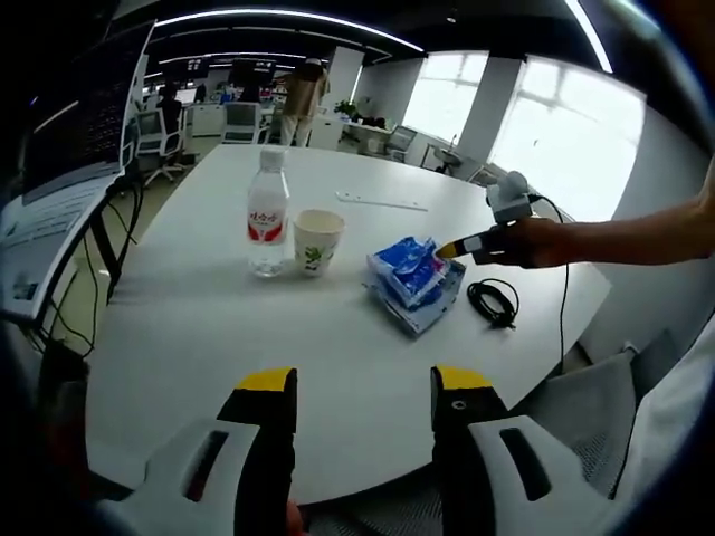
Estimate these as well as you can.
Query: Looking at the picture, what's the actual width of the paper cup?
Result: Looks like 5.9 cm.
